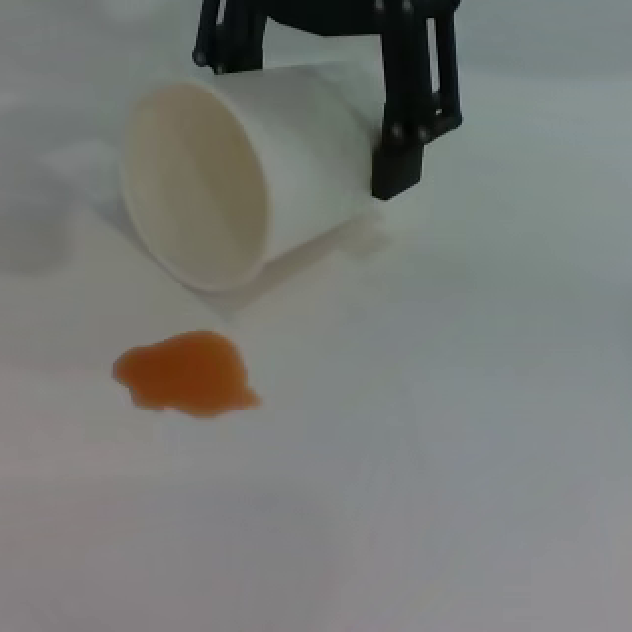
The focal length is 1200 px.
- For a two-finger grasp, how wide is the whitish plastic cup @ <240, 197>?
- 8.4 cm
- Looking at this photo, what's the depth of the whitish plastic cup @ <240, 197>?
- 38.0 cm
